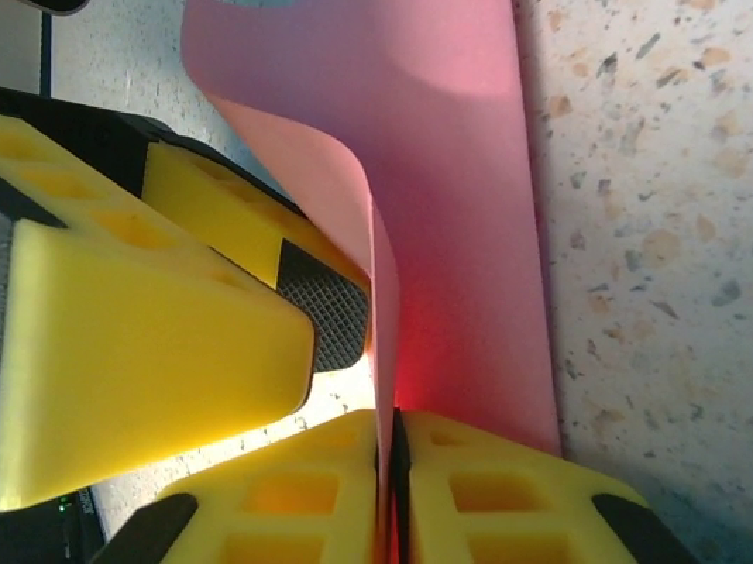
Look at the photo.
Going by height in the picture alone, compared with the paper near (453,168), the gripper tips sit lower.
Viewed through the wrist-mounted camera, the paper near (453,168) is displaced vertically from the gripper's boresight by 1.6 inches up.
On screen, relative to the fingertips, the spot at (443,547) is lower.
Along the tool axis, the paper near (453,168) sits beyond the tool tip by 0.8 inches.
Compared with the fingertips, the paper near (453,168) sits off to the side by 0.4 inches to the right.
